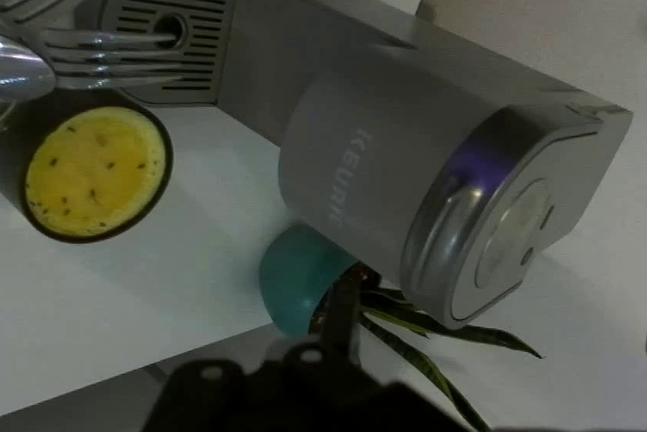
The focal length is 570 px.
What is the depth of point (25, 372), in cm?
48.7
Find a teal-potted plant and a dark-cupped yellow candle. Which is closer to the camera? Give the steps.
Teal-potted plant: pixel (304, 263), depth ≈ 64.3 cm
Dark-cupped yellow candle: pixel (95, 172), depth ≈ 32.8 cm
Comparison: 32.8 < 64.3
Closer: dark-cupped yellow candle
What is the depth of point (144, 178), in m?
0.356
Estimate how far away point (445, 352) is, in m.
1.059
